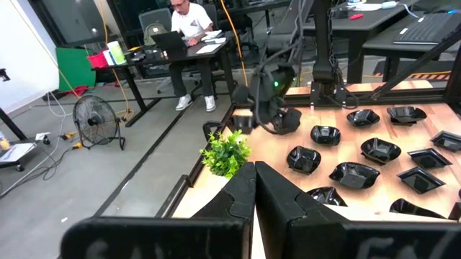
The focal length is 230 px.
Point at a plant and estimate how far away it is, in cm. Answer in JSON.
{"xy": [226, 157], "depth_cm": 54.6}
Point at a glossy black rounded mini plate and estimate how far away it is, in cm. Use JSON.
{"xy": [325, 135], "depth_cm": 66.9}
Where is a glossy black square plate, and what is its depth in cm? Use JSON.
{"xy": [416, 178], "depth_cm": 50.9}
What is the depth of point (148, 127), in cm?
255.9
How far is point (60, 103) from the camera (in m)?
3.714
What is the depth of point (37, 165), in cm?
231.9
